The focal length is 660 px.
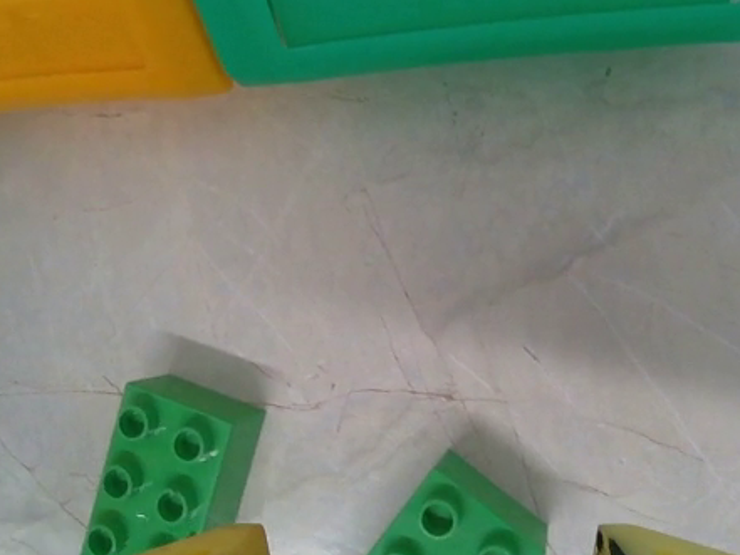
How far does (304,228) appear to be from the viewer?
0.179 m

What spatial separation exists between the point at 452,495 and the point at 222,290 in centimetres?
8.5

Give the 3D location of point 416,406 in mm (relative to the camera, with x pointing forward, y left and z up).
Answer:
(169, -12, -33)

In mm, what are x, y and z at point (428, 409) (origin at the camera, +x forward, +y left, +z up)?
(168, -15, -34)

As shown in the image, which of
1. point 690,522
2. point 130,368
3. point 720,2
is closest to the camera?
point 720,2

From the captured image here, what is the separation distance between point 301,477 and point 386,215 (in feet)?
0.242

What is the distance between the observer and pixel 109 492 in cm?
16.8

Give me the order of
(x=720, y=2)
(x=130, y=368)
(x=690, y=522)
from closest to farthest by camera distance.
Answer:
(x=720, y=2), (x=690, y=522), (x=130, y=368)

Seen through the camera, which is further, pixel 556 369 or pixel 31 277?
pixel 31 277

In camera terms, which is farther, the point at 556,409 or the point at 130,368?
the point at 130,368

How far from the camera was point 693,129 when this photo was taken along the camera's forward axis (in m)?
0.152

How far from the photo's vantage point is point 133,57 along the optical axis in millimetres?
154

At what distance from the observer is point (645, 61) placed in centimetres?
15.6

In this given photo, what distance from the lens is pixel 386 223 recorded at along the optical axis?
17.3 centimetres

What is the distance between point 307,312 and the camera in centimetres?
17.8

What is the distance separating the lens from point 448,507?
142 mm

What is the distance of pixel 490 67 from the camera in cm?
16.6

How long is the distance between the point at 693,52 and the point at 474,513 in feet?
0.391

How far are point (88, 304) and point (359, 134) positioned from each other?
94mm

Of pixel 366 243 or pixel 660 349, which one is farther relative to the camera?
pixel 366 243

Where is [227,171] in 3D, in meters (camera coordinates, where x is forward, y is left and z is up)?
(0.187, 0.039, 0.029)

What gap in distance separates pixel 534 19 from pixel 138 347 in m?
0.137

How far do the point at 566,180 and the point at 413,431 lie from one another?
0.074m
